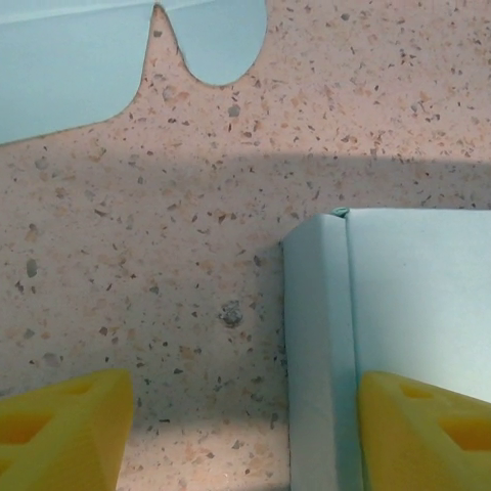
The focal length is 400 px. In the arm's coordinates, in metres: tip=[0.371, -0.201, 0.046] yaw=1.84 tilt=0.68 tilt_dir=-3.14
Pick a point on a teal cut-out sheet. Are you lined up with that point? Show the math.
Teal cut-out sheet: pixel (8, 71)
Going straight down, the gripper lands at: (222, 371)
Gap right in the picture ~ -0.072 m
Gap up in the picture ~ 0.096 m
Picture right, in the arm's axes = (cos(yaw), sin(yaw)) = (cos(1.84), sin(1.84)) = (-0.266, 0.964)
Picture up, in the arm's axes = (-sin(yaw), cos(yaw)) = (-0.964, -0.266)
Move = gap right * picture right + gap up * picture up = -0.072 * (-0.266, 0.964) + 0.096 * (-0.964, -0.266) = (-0.073, -0.095) m
Goal = tip + move = (0.371, -0.201) + (-0.073, -0.095) = (0.298, -0.296) m
Distance to move = sqrt((-0.073)**2 + (-0.095)**2) = 0.120 m
Lined up (within 0.02 m)? 0.120 >= 0.02, so no
